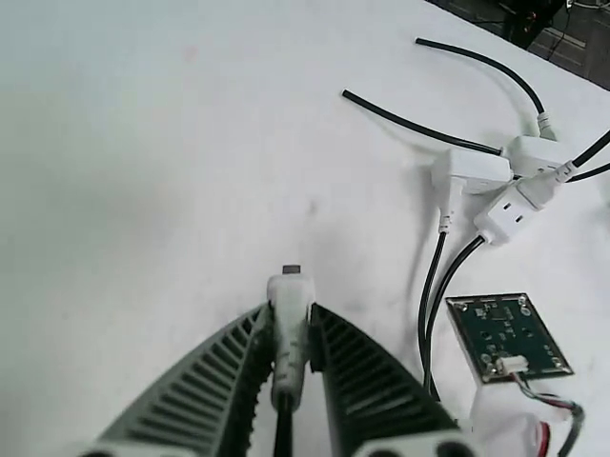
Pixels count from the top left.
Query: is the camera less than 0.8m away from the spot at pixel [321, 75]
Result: yep
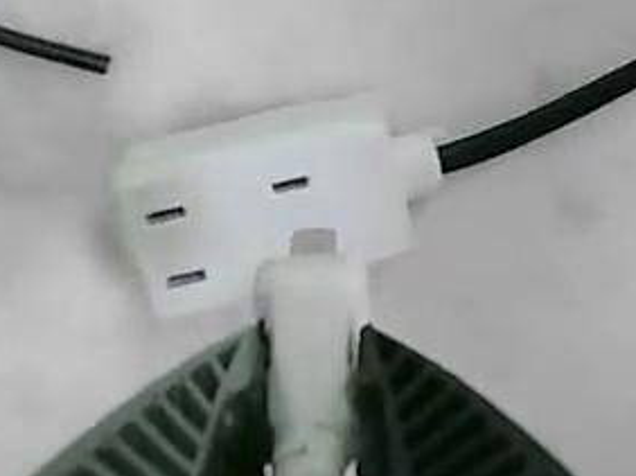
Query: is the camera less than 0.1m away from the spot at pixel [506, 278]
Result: nope
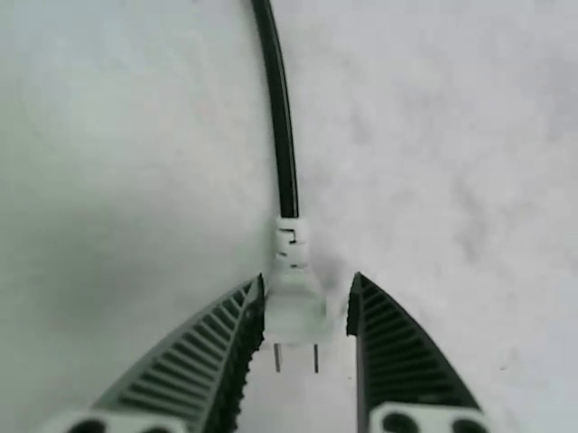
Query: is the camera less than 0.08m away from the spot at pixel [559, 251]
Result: nope
